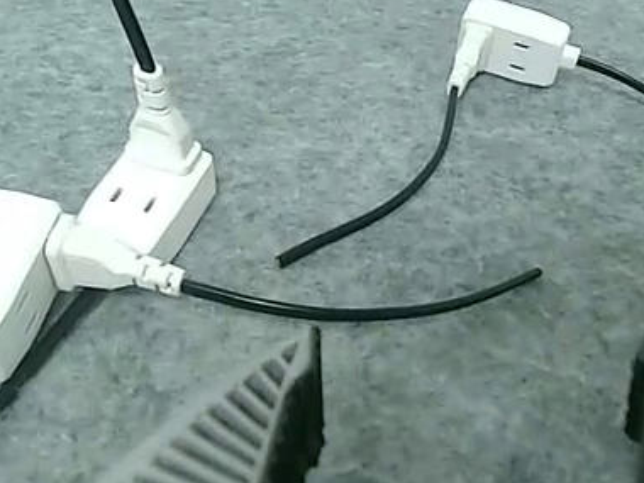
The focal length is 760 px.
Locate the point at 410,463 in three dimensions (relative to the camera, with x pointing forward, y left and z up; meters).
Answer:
(0.216, -0.025, -0.063)

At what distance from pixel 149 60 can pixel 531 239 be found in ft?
0.49

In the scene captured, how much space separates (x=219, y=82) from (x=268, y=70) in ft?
0.08

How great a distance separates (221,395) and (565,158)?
25.1 centimetres

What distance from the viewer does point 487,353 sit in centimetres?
24.4

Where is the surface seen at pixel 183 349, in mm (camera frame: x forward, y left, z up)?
(241, 42, -33)

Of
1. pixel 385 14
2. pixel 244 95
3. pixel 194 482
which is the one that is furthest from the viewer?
pixel 385 14

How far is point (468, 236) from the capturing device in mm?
283

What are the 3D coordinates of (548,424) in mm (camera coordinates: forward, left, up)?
(227, -68, -55)

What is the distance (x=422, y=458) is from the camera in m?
0.22

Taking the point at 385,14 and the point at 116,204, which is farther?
the point at 385,14

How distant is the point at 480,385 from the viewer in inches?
9.29

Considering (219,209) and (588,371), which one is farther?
(219,209)

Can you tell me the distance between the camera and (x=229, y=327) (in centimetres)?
24.8

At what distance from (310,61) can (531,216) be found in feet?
0.44

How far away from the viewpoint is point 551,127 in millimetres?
335

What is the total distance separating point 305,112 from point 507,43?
10.1 cm

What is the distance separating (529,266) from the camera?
0.896ft

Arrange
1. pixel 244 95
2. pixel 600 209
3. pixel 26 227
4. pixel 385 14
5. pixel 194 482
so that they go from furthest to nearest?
pixel 385 14
pixel 244 95
pixel 600 209
pixel 26 227
pixel 194 482

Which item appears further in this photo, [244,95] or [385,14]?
[385,14]

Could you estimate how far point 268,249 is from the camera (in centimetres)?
27.3

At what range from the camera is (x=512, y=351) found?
0.805 feet

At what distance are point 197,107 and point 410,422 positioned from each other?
172mm
